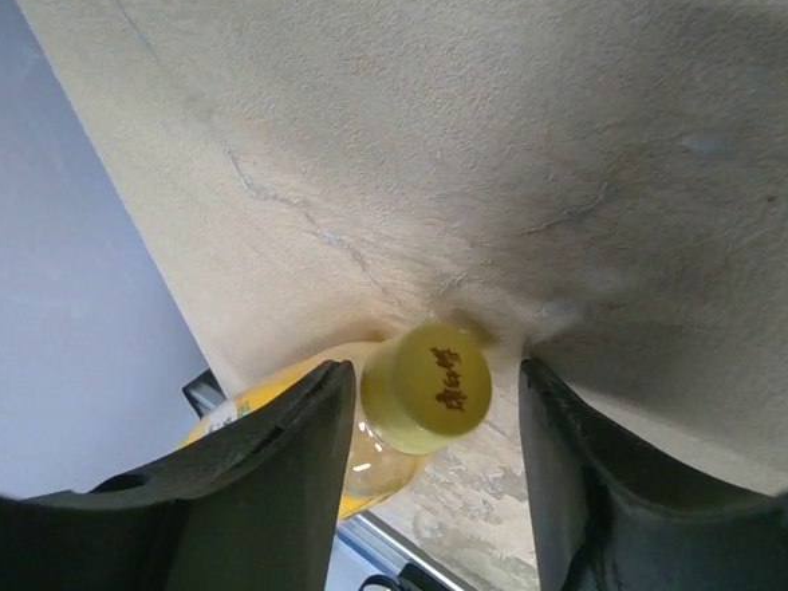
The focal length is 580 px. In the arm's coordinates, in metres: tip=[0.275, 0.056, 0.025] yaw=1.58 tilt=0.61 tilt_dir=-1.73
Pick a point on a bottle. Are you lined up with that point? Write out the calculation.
Bottle: at (422, 379)
Where the gripper would land, going straight down: (436, 368)
Offset right in the image ≈ 0.005 m (measured parallel to the ground, though from here the point appears left of the landing spot)
Offset up in the image ≈ 0.010 m
Image right, in the arm's axes = (cos(yaw), sin(yaw)) = (cos(1.58), sin(1.58)) = (-0.009, 1.000)
Image up, in the arm's axes = (-sin(yaw), cos(yaw)) = (-1.000, -0.009)
Move = offset right × image right + offset up × image up = 0.005 × (-0.009, 1.000) + 0.010 × (-1.000, -0.009) = (-0.010, 0.005) m
Goal = tip + move = (0.275, 0.056) + (-0.010, 0.005) = (0.265, 0.061) m
Distance to move = √((-0.010)² + 0.005²) = 0.011 m
Lined up (within 0.02 m)? 0.011 < 0.02, so yes
